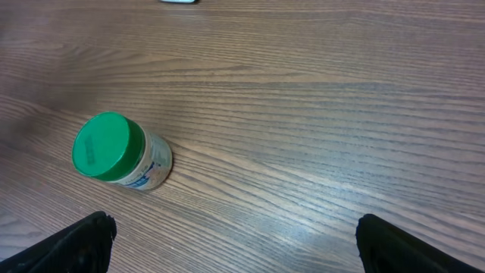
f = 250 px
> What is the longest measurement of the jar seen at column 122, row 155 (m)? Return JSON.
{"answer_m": 0.100}
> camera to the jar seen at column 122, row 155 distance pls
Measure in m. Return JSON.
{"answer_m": 0.221}
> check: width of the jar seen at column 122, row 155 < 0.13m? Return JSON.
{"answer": true}
